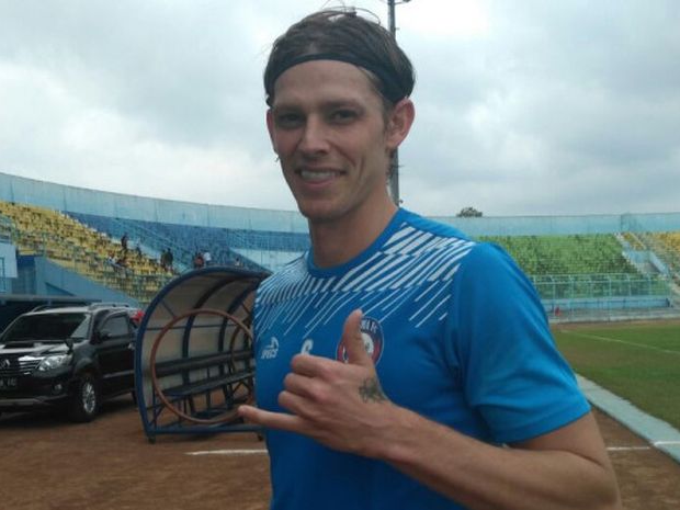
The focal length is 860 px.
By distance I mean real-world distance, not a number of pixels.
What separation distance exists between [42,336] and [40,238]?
787 inches

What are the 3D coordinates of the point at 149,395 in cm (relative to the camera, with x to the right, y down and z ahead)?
(-266, 196, 1196)

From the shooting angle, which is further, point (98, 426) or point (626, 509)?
point (98, 426)

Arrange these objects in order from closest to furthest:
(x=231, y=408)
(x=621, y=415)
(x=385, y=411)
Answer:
(x=385, y=411), (x=621, y=415), (x=231, y=408)

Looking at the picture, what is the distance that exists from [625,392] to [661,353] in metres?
8.57

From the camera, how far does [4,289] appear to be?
77.2 ft

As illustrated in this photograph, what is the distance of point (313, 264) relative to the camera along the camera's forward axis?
211 centimetres

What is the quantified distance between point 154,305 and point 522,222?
52.0 meters

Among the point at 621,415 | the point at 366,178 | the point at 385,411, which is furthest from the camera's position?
the point at 621,415

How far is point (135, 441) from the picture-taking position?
1166 cm

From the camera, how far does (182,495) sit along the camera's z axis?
808 centimetres

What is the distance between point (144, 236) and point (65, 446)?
111 ft

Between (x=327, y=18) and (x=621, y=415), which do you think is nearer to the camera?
(x=327, y=18)

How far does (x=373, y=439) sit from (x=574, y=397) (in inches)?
15.2

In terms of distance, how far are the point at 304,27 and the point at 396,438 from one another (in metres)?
0.97

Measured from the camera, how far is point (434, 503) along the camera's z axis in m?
1.66

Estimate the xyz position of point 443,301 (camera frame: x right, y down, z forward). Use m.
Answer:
(0.20, 0.09, 1.70)

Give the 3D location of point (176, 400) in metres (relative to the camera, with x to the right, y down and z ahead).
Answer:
(-2.35, 2.09, 12.30)

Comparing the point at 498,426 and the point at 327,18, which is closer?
the point at 498,426

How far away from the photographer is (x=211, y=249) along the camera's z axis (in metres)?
47.8

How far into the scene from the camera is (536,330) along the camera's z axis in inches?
63.0

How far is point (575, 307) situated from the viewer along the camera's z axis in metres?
47.7

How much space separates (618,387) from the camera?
14679 mm
